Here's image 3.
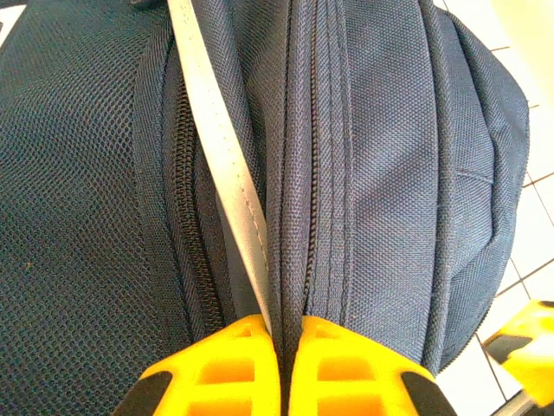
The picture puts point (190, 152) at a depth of 4 inches.
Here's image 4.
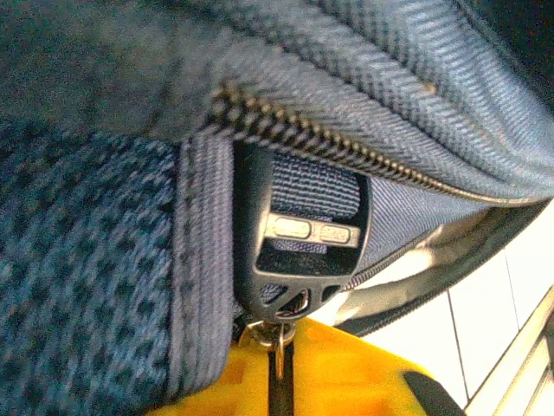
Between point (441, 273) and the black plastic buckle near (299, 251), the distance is 5 inches.
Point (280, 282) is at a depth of 3 inches.
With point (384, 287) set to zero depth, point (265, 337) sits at -3 inches.
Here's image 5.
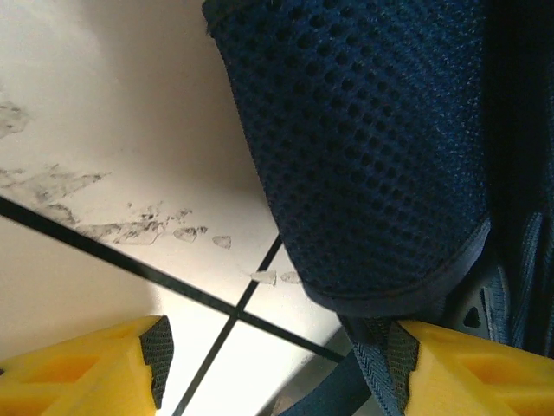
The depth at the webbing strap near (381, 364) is 4 inches.
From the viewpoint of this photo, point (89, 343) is 3 inches away.
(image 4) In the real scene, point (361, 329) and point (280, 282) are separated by 3 inches, point to point.
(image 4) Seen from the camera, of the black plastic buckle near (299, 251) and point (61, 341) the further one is the black plastic buckle near (299, 251).
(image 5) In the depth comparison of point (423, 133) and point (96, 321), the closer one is point (423, 133).
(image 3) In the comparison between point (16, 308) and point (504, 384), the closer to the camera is point (16, 308).
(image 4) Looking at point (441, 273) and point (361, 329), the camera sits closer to point (361, 329).
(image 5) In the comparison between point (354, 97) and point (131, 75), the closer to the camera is point (354, 97).
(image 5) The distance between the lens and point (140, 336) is 3 inches.
